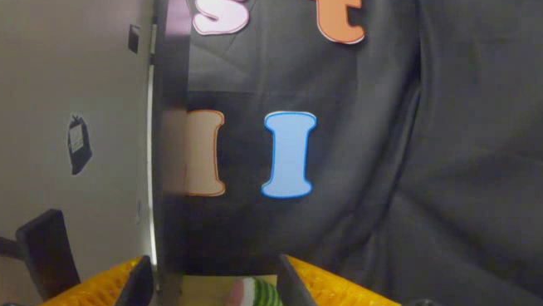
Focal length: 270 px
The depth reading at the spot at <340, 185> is 80.1cm.
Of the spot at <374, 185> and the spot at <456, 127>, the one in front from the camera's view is the spot at <456, 127>.
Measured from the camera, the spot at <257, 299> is 56.4cm away.
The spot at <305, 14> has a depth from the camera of 70.1cm.
